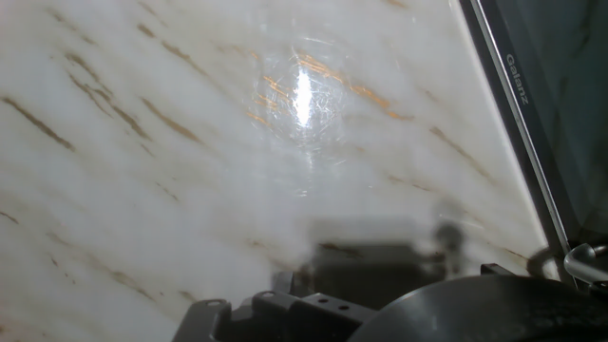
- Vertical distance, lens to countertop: 42.8 cm
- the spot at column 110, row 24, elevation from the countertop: 0.0 cm
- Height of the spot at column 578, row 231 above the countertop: 3.0 cm
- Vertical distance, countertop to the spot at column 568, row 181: 2.0 cm
